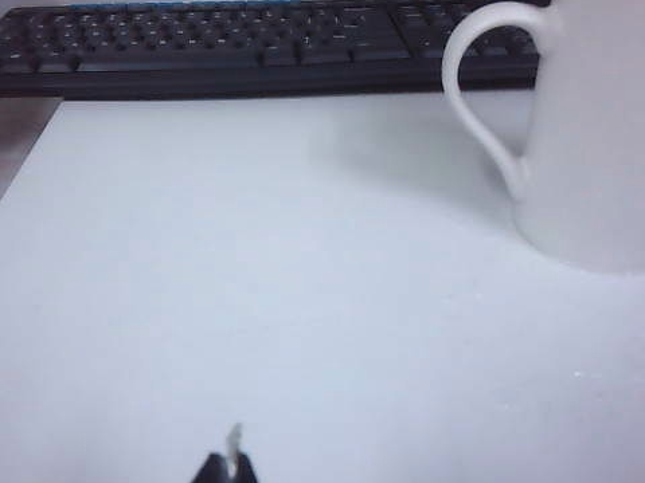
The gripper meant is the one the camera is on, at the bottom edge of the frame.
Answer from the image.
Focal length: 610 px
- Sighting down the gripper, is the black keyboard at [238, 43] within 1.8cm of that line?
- no
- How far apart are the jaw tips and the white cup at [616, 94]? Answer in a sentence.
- The Euclidean distance from the gripper fingertips to the white cup at [616, 94] is 19.4cm.
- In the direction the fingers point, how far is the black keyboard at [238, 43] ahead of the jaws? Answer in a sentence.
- Counting only the direction the gripper points, the black keyboard at [238, 43] is ahead of the jaw tips by 34.9cm.
